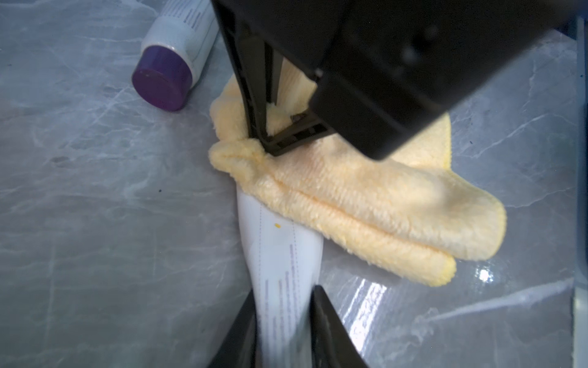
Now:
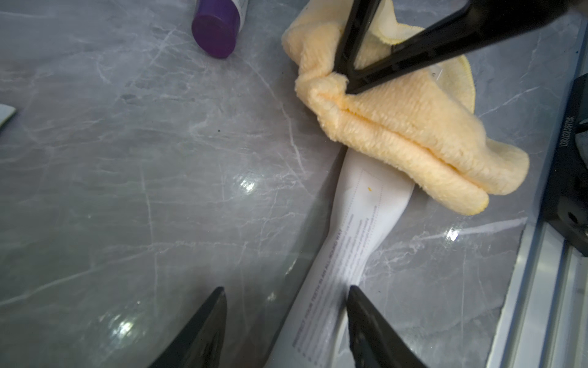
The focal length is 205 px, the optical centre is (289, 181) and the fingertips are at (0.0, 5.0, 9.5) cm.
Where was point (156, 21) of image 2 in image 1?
[109, 80]
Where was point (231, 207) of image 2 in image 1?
[163, 289]
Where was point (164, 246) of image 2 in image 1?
[60, 354]
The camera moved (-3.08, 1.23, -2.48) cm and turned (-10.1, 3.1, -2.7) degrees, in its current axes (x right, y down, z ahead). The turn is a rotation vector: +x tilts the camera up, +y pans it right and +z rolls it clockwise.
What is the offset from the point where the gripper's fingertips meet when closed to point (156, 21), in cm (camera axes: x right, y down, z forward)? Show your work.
Same point in image 1: (109, 80)
Lens distortion: small
Without the rotation = (109, 80) rotated by (10.1, -3.1, 2.7) degrees = (71, 12)
Disparity in x = 71 - 156 = -85 px
Pixels from centre = 71 - 289 = -218 px
Depth = (focal length · move right - pixels from centre · move ahead) / disparity = (205 · (-3.08) - (-218) · (-2.48)) / (-85) = (-631.4 - 540.64) / (-85) = -1172.04 / (-85) = 13.8 cm
Right of the camera ≈ -9.0 cm
Down from the camera ≈ -10.1 cm
Offset = (right, down, depth) - fingertips = (-9.0, -10.1, 13.8) - (0.0, 5.0, 9.5) = (-9.0, -15.1, 4.3) cm
Between the fingers? no
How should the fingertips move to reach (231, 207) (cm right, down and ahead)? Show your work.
Same point in image 1: (163, 289)
Lens distortion: small
Without the rotation = (163, 289) rotated by (10.1, -3.1, 2.7) degrees = (153, 243)
Disparity in x = 153 - 231 = -78 px
Pixels from centre = 153 - 289 = -136 px
Depth = (focal length · move right - pixels from centre · move ahead) / disparity = (205 · (-3.08) - (-136) · (-2.48)) / (-78) = (-631.4 - 337.28) / (-78) = -968.68 / (-78) = 12.4 cm
Right of the camera ≈ -3.5 cm
Down from the camera ≈ 1.4 cm
Offset = (right, down, depth) - fingertips = (-3.5, 1.4, 12.4) - (0.0, 5.0, 9.5) = (-3.5, -3.6, 2.9) cm
Between the fingers? no
